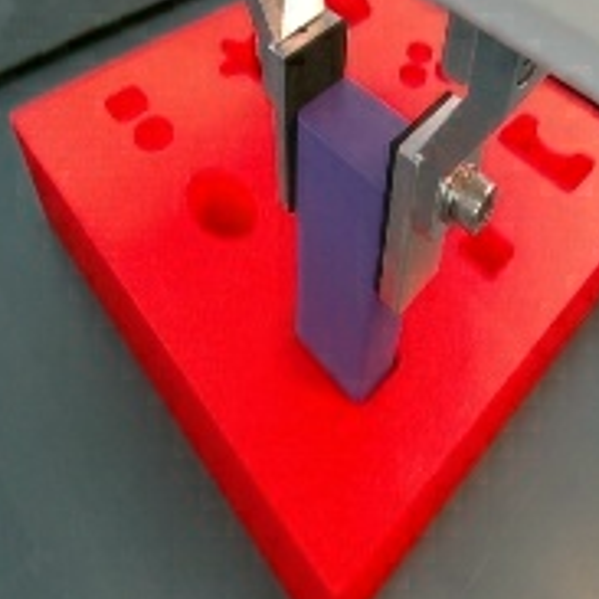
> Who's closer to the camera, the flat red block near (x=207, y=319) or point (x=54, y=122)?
The flat red block near (x=207, y=319).
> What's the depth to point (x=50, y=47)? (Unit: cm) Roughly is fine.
About 37 cm.
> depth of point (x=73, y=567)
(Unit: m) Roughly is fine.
About 0.19 m.
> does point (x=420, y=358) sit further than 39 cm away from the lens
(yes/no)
No.
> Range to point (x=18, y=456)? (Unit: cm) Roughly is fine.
About 22 cm.
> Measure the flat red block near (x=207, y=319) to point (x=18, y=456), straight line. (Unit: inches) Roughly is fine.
About 4 in.
